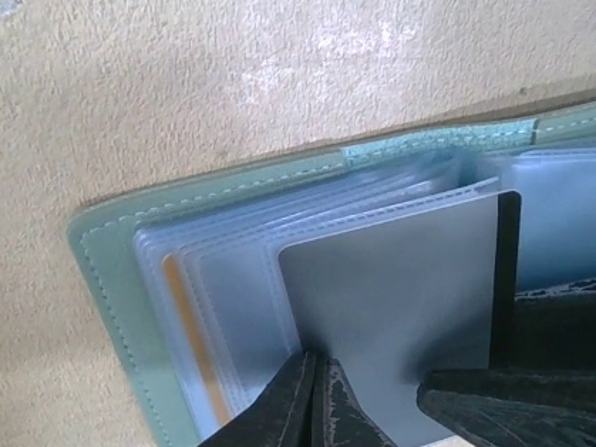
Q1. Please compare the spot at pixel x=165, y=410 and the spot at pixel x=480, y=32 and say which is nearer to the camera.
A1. Closer: the spot at pixel x=480, y=32

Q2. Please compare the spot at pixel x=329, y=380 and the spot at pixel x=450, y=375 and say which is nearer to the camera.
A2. Closer: the spot at pixel x=329, y=380

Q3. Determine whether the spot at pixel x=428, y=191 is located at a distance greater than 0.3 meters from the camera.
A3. no

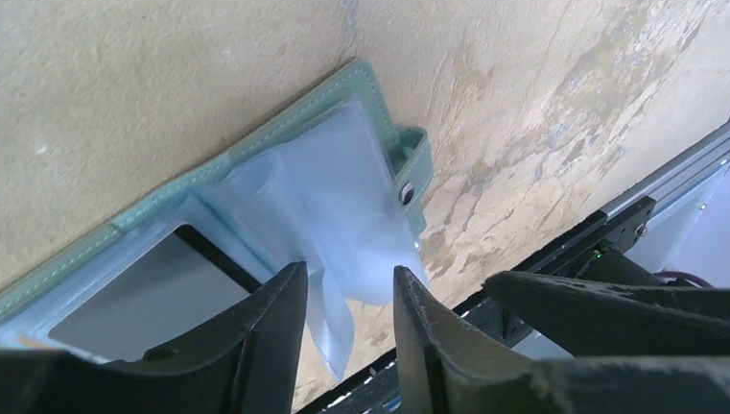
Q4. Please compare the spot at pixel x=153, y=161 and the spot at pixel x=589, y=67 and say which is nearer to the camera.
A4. Closer: the spot at pixel x=153, y=161

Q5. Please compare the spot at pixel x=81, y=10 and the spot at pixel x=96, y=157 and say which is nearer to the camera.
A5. Closer: the spot at pixel x=81, y=10

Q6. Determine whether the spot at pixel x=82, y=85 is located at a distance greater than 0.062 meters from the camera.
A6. yes

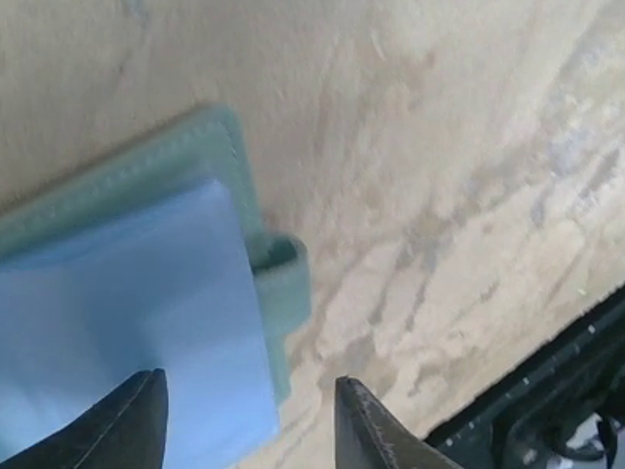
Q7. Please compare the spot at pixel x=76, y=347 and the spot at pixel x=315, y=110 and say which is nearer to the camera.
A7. Closer: the spot at pixel x=76, y=347

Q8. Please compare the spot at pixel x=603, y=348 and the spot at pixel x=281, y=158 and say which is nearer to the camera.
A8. Closer: the spot at pixel x=281, y=158

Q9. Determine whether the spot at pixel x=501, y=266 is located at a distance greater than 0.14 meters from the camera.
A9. yes

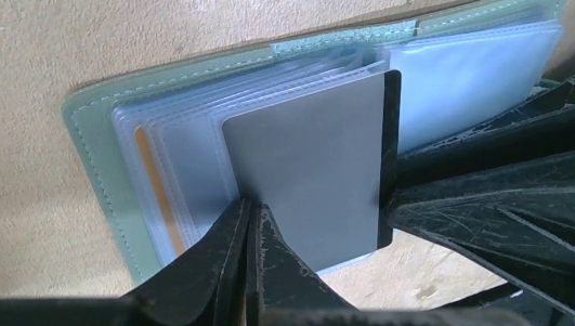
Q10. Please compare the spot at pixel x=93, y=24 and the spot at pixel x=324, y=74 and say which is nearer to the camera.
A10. Closer: the spot at pixel x=93, y=24

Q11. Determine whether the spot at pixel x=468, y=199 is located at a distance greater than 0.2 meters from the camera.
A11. no

